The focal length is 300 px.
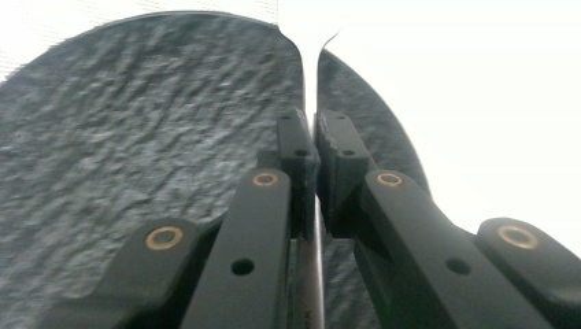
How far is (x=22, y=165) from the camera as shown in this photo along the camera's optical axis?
12.7 cm

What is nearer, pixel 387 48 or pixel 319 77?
pixel 319 77

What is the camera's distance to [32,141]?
12.6 cm

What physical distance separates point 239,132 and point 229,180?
23 millimetres

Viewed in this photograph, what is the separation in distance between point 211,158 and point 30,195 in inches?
3.08

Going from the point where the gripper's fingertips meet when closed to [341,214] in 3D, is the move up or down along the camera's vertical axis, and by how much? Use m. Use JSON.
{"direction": "down", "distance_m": 0.019}

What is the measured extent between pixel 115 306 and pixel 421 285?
0.051 metres

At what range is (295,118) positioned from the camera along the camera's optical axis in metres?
0.112

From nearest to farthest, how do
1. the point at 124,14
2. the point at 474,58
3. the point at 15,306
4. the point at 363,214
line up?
the point at 363,214
the point at 15,306
the point at 124,14
the point at 474,58

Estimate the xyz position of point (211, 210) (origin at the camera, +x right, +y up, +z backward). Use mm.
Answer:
(-36, -21, -137)

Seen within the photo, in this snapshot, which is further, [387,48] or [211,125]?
[387,48]

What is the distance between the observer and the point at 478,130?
0.544 ft

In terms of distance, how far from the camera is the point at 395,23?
16.3cm

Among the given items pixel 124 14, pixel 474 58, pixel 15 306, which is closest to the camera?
pixel 15 306

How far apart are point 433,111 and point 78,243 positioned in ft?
0.612

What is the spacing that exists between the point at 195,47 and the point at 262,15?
4.2 centimetres

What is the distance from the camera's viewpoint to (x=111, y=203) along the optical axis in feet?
0.434

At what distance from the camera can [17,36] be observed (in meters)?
0.138

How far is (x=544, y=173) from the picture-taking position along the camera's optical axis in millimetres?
169

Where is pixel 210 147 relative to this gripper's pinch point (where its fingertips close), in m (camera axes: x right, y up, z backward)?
(-0.042, 0.003, -0.029)

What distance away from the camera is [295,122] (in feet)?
0.355

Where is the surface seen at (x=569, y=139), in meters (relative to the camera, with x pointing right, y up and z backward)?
(0.162, 0.015, -0.172)

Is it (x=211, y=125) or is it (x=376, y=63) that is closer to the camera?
(x=211, y=125)

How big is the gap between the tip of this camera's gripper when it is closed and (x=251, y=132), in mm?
40

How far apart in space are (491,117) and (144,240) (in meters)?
0.184

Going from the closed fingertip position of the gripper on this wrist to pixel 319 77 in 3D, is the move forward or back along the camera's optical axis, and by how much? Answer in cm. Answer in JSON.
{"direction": "forward", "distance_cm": 2.9}

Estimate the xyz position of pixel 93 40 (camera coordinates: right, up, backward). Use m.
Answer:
(-0.081, 0.051, -0.122)
